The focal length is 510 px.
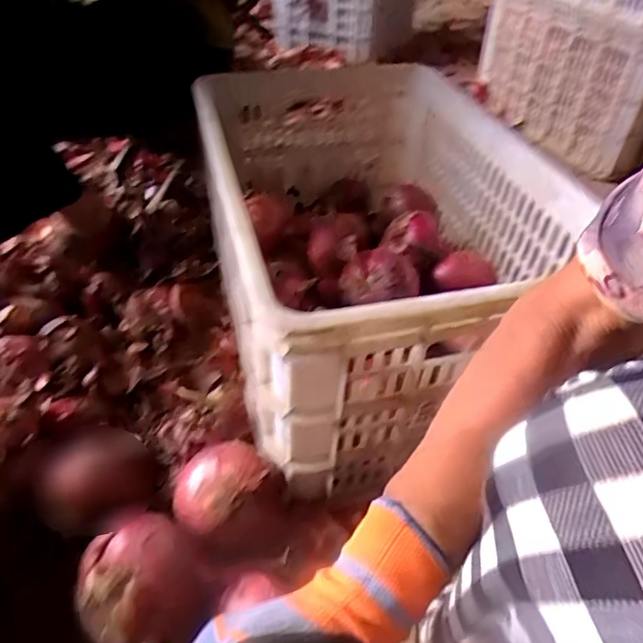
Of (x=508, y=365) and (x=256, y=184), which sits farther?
(x=256, y=184)

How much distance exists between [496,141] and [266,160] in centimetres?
34.2

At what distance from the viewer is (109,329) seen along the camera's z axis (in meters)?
0.698

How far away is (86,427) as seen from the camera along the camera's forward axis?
0.542 m

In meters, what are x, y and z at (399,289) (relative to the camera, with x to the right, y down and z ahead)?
(0.089, -0.037, 0.581)

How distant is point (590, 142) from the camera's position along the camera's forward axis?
1121 millimetres

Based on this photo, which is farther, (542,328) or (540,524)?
(542,328)

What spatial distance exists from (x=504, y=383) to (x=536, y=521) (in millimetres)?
131

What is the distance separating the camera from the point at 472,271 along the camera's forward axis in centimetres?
65.9

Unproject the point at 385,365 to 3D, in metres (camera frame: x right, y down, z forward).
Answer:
(0.053, 0.037, 0.423)

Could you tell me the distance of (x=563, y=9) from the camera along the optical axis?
1.080 m

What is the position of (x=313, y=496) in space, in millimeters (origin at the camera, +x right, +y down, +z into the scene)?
(-9, 188, 549)

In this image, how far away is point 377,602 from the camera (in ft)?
0.778

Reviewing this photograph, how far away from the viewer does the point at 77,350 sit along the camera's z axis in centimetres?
63.9

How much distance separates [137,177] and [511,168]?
2.724ft

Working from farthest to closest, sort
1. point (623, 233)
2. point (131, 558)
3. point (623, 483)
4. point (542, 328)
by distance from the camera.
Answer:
point (131, 558), point (542, 328), point (623, 233), point (623, 483)

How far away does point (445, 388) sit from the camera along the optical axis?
1.520ft

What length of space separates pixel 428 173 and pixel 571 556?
0.713 metres

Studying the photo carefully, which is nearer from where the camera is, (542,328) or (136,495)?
(542,328)

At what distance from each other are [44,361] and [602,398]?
62.1cm

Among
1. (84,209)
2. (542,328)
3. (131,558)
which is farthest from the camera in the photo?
(84,209)

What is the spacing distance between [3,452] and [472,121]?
671 millimetres

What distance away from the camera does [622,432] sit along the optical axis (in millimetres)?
144
